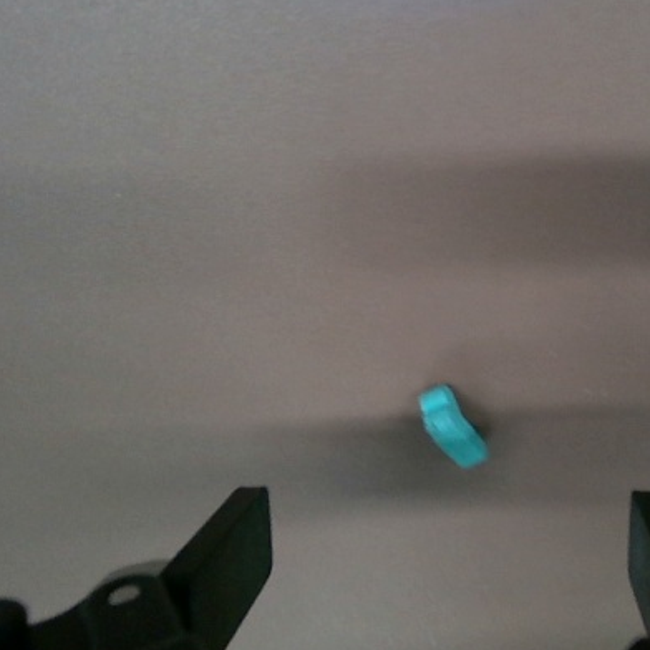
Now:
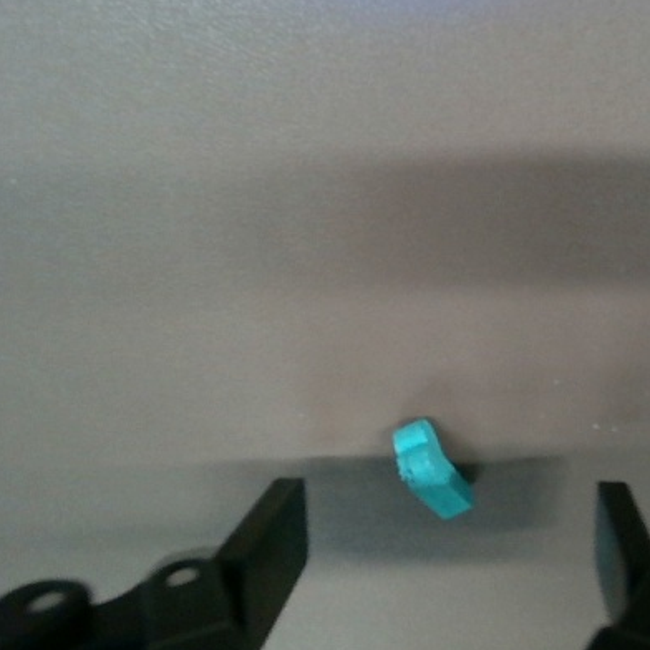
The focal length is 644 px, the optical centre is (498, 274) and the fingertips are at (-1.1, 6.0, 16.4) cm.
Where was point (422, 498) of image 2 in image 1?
[445, 449]
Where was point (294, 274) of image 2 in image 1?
[337, 266]
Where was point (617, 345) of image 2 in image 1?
[608, 322]
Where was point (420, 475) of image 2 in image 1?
[443, 430]
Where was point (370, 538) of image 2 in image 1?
[400, 483]
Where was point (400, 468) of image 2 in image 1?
[426, 424]
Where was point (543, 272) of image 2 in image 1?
[547, 261]
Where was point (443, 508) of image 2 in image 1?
[462, 459]
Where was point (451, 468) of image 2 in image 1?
[469, 426]
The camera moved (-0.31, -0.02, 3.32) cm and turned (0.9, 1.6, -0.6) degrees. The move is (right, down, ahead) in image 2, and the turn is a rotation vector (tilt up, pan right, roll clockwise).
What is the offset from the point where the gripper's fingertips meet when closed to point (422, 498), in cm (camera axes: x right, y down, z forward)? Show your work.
In image 1: (445, 449)
Lens distortion: small
Corrected for the turn = (445, 449) rotated by (-0.9, -1.6, 0.6) degrees = (425, 460)
Parallax in y = 460 - 498 = -38 px
Pixels from centre = 460 - 274 = 186 px
Depth = (focal length · move down - pixels from centre · move ahead) / parallax = (644 · (-0.02) - 186 · 3.32) / (-38) = (-12.88 - 617.52) / (-38) = -630.4 / (-38) = 16.6 cm
Right of the camera = (x - centre x) · depth / focal length = (422 - 498) · 16.6 / 644 = -2.0 cm
Down from the camera = (y - centre y) · depth / focal length = (498 - 274) · 16.6 / 644 = 5.8 cm
From the fingertips = (right, down, depth) - fingertips = (-2.0, 5.8, 16.6) - (-1.1, 6.0, 16.4) = (-0.9, -0.2, 0.2) cm
Is that point where the fingertips would close? yes
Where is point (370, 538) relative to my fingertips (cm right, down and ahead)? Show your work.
In image 1: (400, 483)
Lens distortion: small
Corrected for the turn = (400, 483) rotated by (-0.9, -1.6, 0.6) degrees = (379, 494)
Parallax in y = 494 - 538 = -44 px
Pixels from centre = 494 - 274 = 220 px
Depth = (focal length · move down - pixels from centre · move ahead) / parallax = (644 · (-0.02) - 220 · 3.32) / (-44) = (-12.88 - 730.4) / (-44) = -743.28 / (-44) = 16.9 cm
Right of the camera = (x - centre x) · depth / focal length = (370 - 498) · 16.9 / 644 = -3.4 cm
Down from the camera = (y - centre y) · depth / focal length = (538 - 274) · 16.9 / 644 = 6.9 cm
From the fingertips = (right, down, depth) - fingertips = (-3.4, 6.9, 16.9) - (-1.1, 6.0, 16.4) = (-2.3, 0.9, 0.5) cm
Is that point where the fingertips would close? maybe
